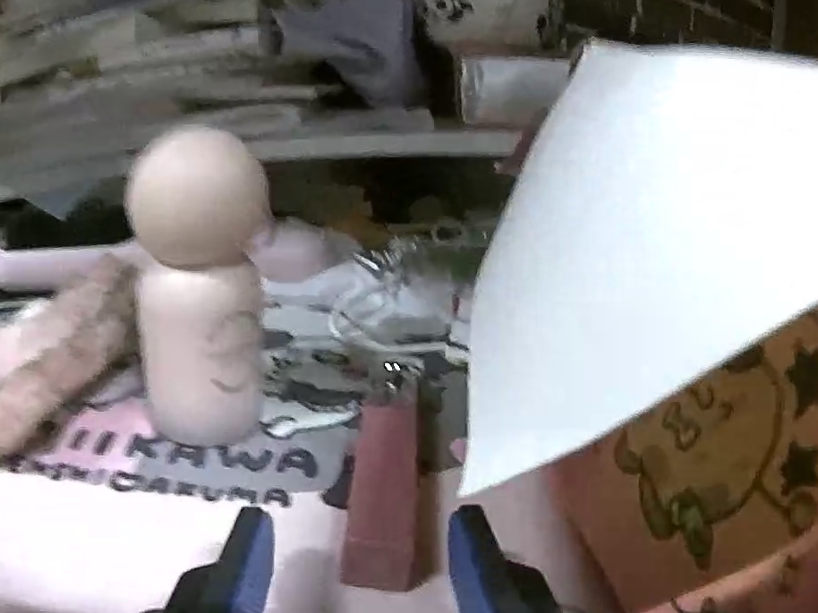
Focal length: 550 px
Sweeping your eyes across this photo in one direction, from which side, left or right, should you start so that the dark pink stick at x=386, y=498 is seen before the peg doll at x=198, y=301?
right
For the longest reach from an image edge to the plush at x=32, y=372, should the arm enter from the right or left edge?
right
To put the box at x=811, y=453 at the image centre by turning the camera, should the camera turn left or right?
right
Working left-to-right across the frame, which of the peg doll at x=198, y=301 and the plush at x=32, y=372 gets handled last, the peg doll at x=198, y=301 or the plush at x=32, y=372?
the peg doll
